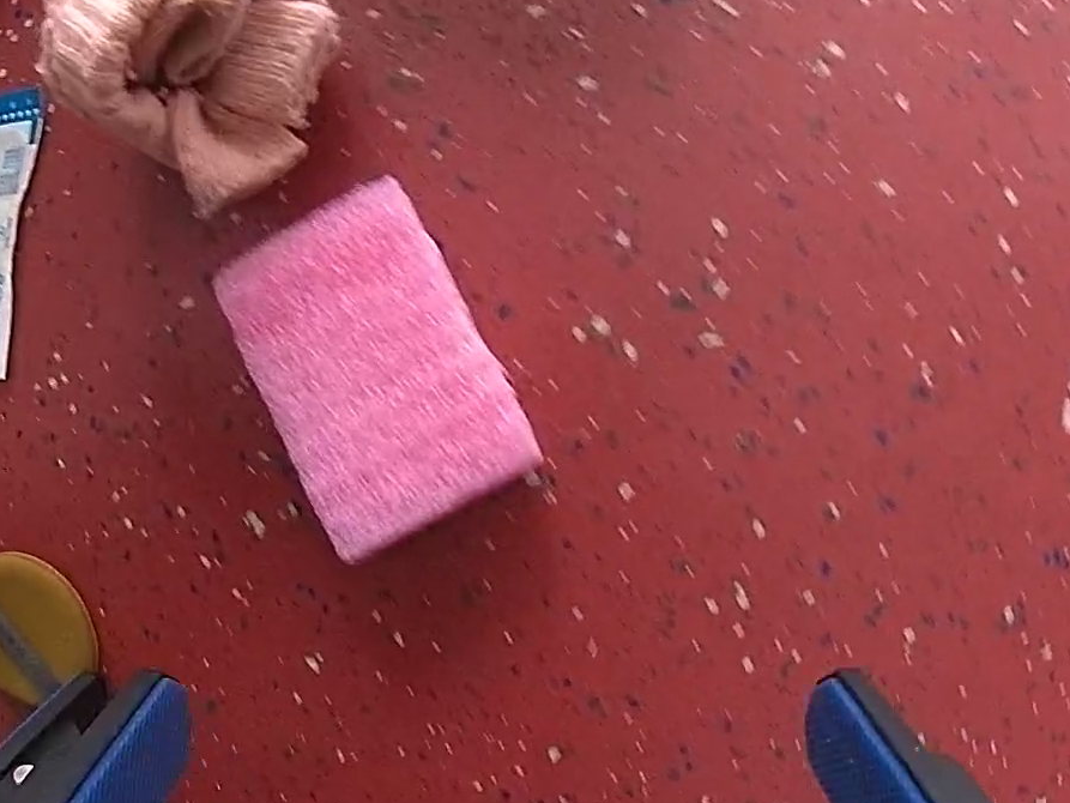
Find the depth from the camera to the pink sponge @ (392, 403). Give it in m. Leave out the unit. 0.144
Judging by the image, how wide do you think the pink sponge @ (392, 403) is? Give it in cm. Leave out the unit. 4.5
